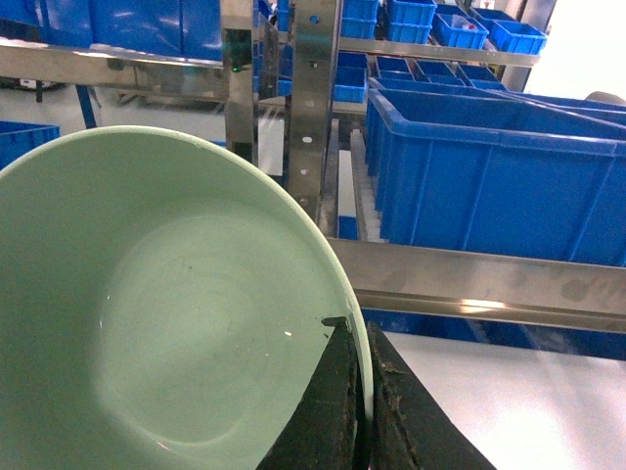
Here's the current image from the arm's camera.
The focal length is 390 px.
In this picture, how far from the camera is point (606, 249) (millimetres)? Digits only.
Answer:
486
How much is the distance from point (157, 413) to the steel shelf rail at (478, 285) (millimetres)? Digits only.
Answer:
441
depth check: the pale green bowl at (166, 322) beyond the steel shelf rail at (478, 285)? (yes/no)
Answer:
no
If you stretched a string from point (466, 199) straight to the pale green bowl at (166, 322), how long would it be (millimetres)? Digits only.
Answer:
401
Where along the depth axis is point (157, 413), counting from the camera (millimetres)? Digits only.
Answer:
131
